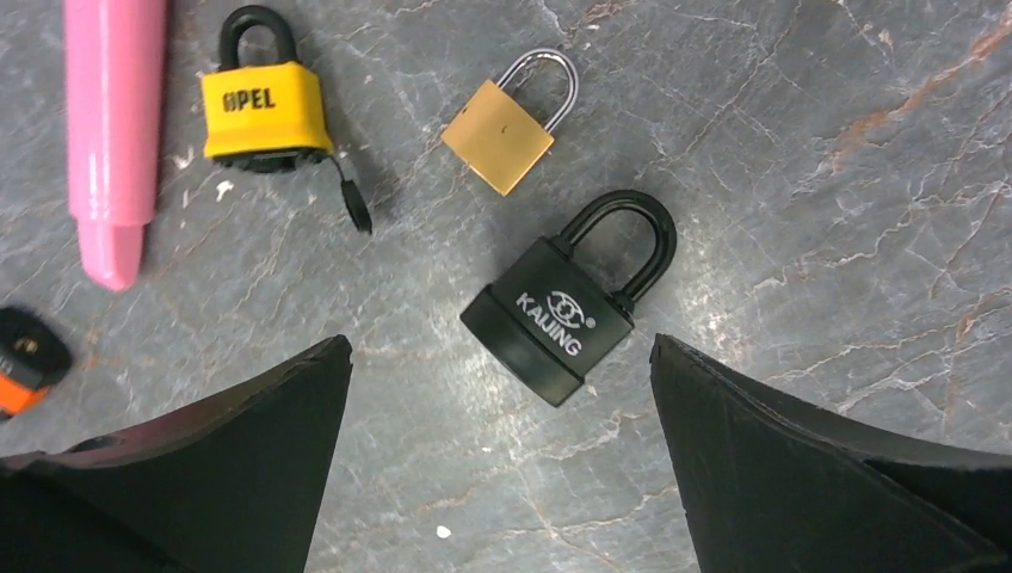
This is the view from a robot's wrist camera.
Width of the yellow padlock @ x=497, y=137 please. Report lengths in cm. Answer in JSON.
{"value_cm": 3.5}
Ignore everything else; how wide is the black padlock @ x=542, y=316 (cm)? Answer in JSON.
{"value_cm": 5.1}
Give me the depth of the black padlock @ x=542, y=316. Report lengths in cm. Answer in JSON.
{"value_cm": 20.3}
In the real world, how long is the yellow padlock @ x=497, y=137 (cm)? Answer in JSON.
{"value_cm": 5.8}
